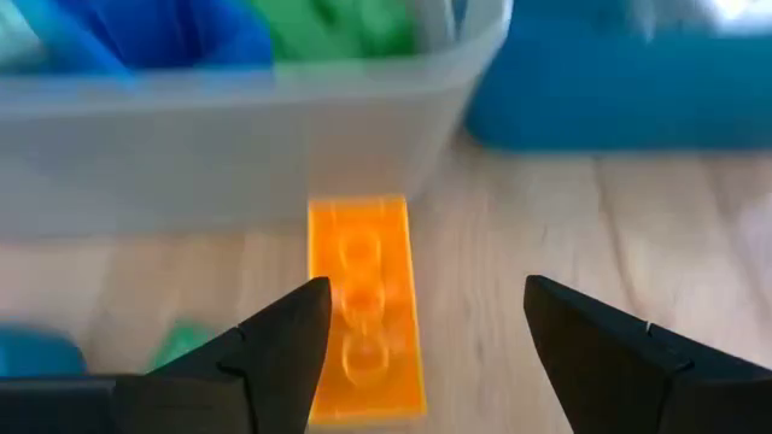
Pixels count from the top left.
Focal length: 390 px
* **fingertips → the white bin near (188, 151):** 3 in.
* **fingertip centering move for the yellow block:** Left by 1 in, then down by 1 in.
